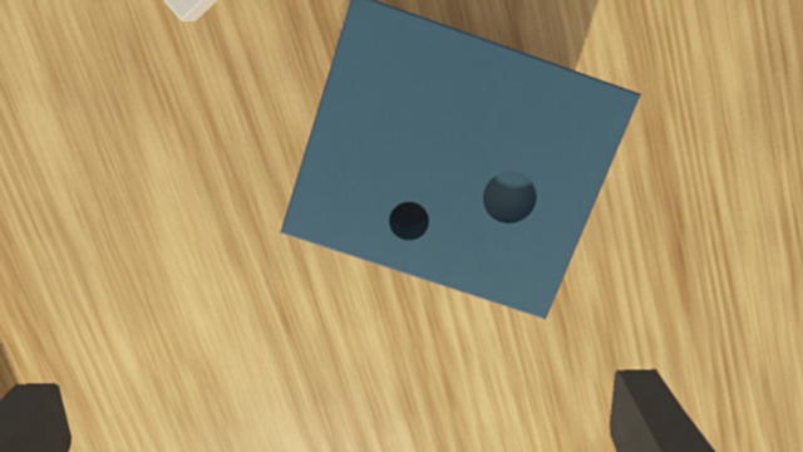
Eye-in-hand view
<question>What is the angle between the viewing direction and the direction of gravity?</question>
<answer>15 deg</answer>
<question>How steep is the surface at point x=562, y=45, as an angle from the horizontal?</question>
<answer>0 deg</answer>
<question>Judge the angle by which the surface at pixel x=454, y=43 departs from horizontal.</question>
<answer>0 deg</answer>
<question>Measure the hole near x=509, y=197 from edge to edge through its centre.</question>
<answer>1 centimetre</answer>
